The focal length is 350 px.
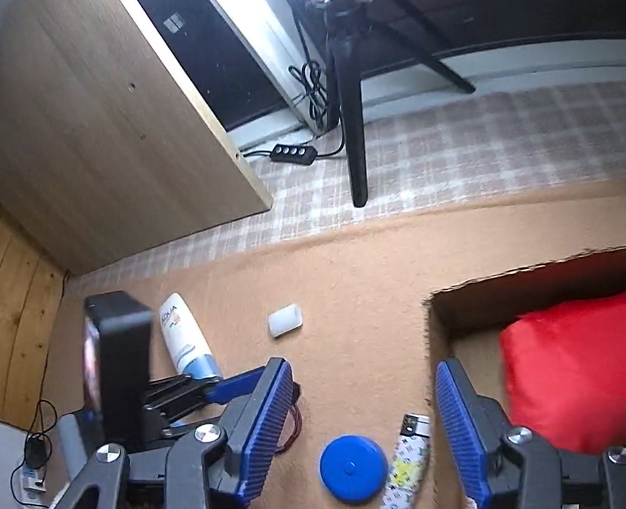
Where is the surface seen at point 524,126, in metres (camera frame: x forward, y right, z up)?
(0.288, 0.206, 0.133)

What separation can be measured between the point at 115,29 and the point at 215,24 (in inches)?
5.04

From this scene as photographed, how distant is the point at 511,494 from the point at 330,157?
381 millimetres

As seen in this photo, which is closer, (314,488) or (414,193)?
(314,488)

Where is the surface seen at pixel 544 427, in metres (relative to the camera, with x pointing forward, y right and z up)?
(0.123, 0.106, -0.082)

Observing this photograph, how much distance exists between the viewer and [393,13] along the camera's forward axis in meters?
0.323

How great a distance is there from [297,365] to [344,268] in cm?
9.4

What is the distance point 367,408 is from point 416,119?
0.989 ft

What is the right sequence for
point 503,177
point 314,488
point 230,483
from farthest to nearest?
point 503,177
point 314,488
point 230,483

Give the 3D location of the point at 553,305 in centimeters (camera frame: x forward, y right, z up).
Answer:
(18.8, 15.6, -3.2)

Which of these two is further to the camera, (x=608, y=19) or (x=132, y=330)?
(x=608, y=19)

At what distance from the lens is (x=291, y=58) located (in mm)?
340

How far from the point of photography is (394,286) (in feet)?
0.909

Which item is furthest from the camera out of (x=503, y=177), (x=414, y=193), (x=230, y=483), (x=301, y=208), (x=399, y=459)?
(x=301, y=208)

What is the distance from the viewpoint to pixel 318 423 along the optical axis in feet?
0.836

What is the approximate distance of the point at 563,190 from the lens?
0.236 metres

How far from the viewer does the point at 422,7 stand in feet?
1.017

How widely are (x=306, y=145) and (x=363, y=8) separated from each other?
0.200 meters

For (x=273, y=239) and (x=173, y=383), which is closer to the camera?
(x=173, y=383)

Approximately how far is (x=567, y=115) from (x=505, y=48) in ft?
0.390

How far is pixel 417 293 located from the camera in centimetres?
26.5

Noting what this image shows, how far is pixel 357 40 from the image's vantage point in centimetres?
25.4

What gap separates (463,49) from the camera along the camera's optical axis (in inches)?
13.44
